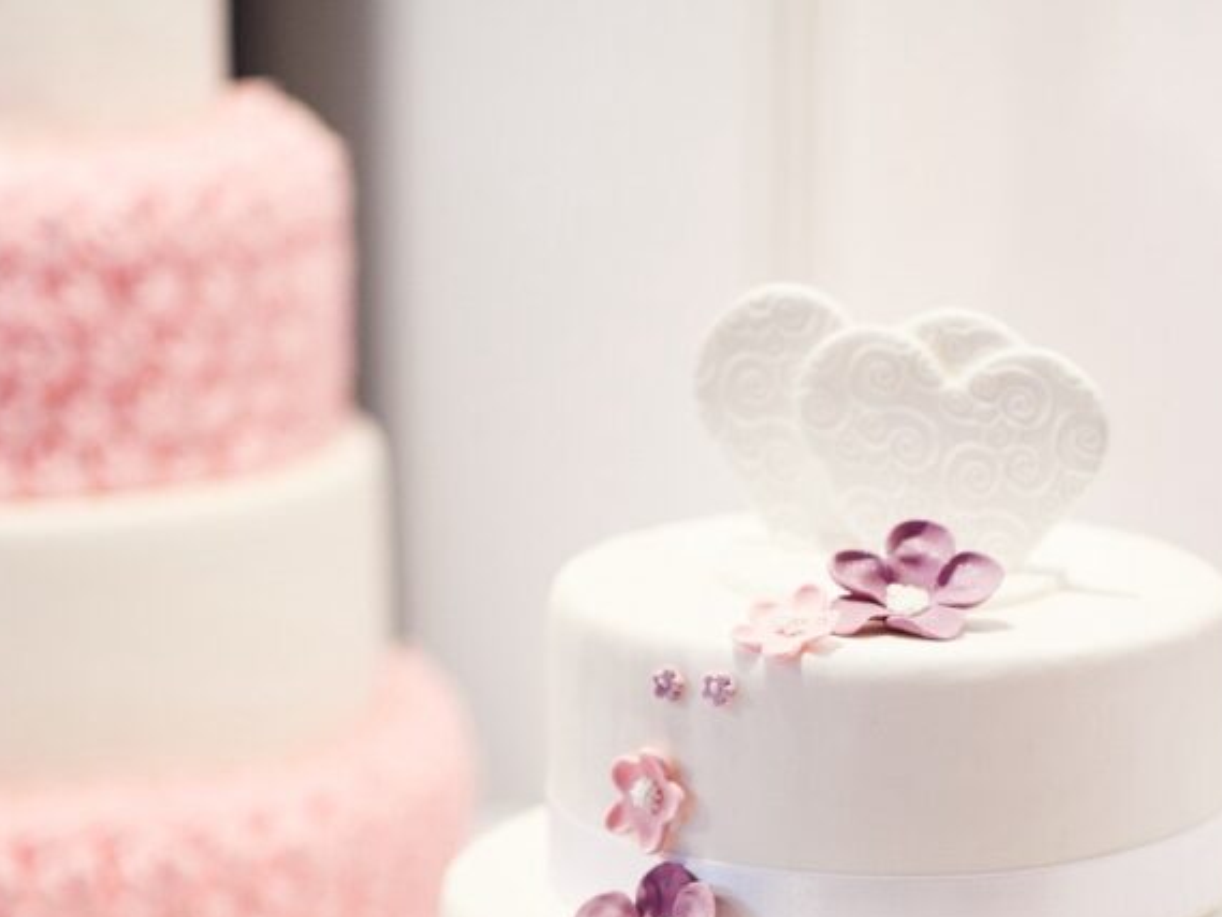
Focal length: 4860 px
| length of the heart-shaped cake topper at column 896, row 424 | 0.12 metres |
